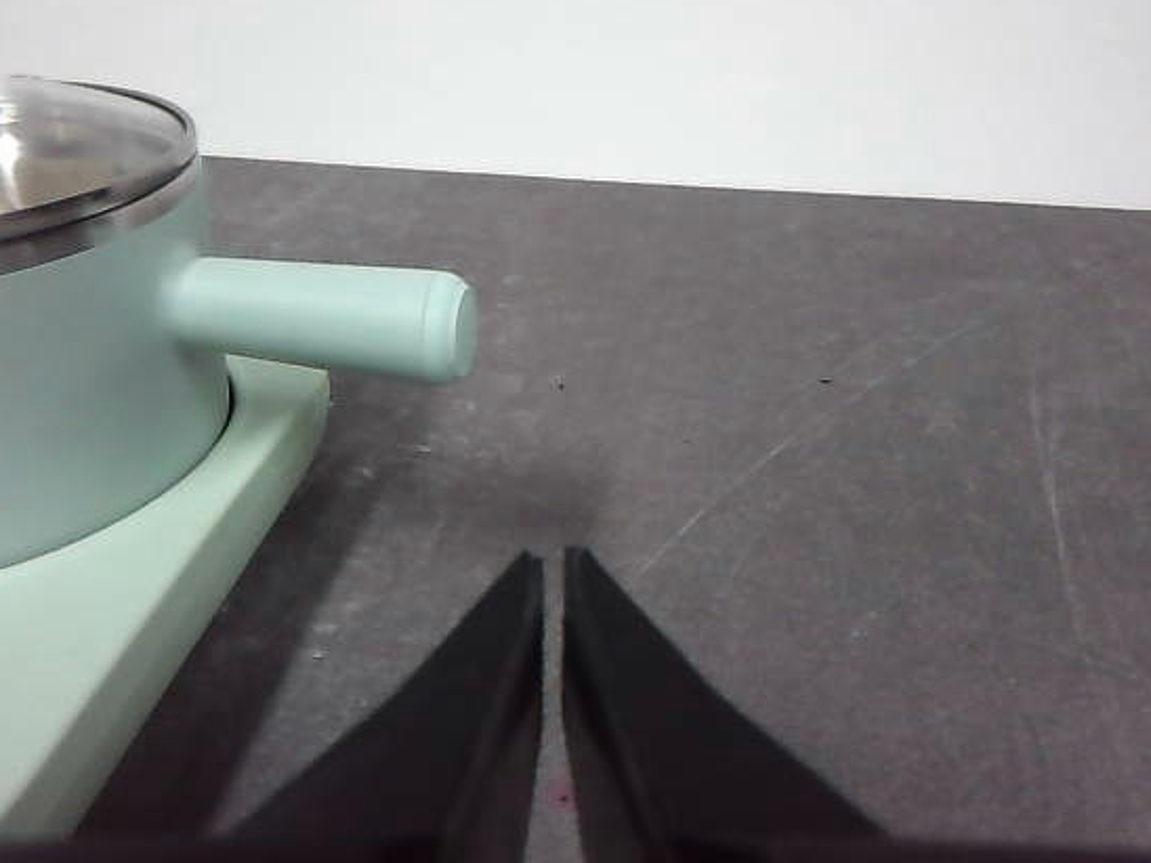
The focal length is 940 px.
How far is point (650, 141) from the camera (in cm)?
71.0
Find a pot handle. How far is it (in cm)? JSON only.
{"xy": [398, 322], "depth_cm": 24.9}
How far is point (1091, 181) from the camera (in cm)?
68.1
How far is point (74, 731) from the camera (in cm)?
20.7
